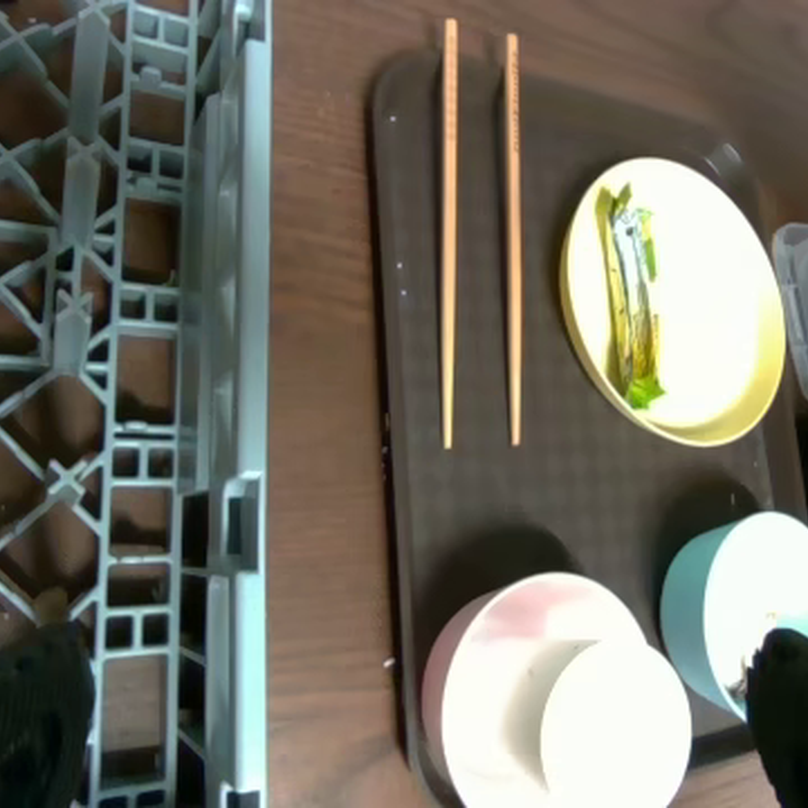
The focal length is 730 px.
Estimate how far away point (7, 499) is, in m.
0.284
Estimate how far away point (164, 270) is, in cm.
32.4
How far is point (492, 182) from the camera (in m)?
0.422
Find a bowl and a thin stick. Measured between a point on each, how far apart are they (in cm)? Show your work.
Bowl: pixel (719, 299), depth: about 49.1 cm
Thin stick: pixel (450, 167), depth: about 39.8 cm
Offset across the image: about 19.4 cm
Depth offset = 49.1 - 39.8 = 9.3 cm
Total distance = sqrt(offset across the image^2 + depth offset^2) = sqrt(19.4^2 + 9.3^2) = 21.5 cm
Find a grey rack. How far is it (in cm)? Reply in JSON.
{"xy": [189, 54], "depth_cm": 33.4}
